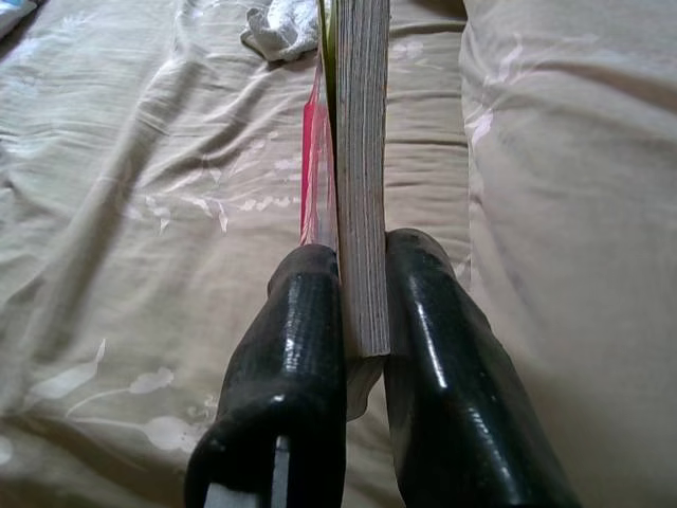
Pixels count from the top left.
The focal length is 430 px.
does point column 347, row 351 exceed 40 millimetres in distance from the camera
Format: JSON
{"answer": true}
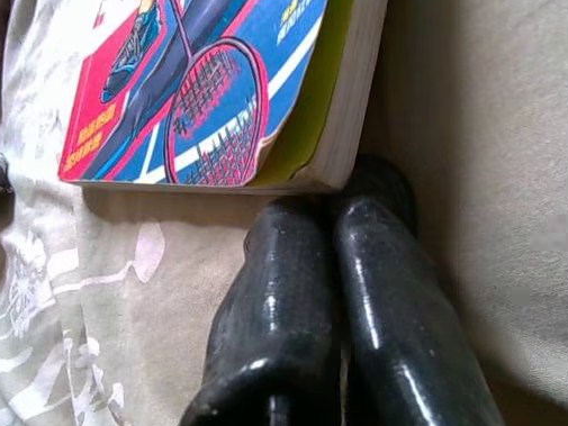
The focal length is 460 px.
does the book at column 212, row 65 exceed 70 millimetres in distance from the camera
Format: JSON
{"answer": true}
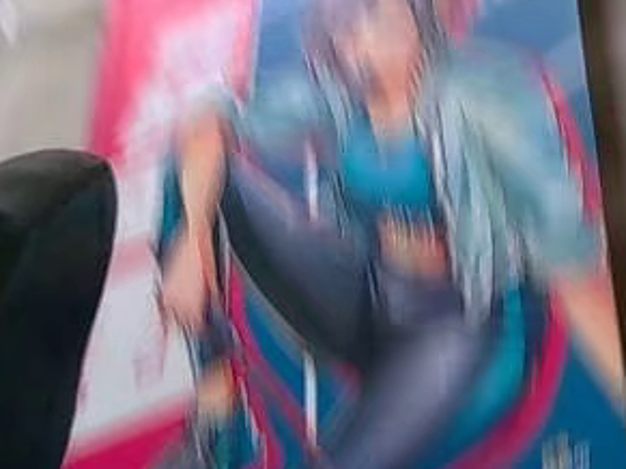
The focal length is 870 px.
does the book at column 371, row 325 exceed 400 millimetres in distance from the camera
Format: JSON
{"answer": false}
